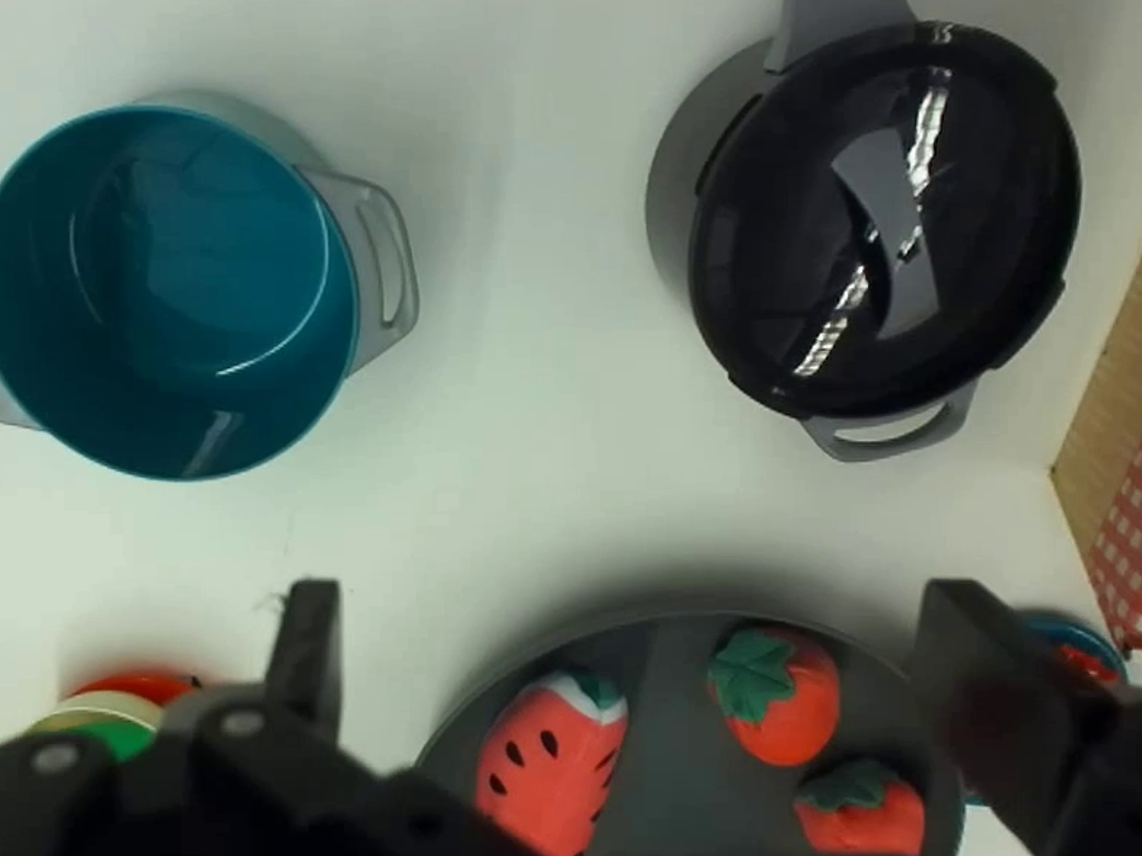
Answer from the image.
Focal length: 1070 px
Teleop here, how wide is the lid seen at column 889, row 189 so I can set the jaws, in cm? Roughly 11.1 cm
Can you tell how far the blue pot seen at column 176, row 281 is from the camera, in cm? Roughly 38.9 cm
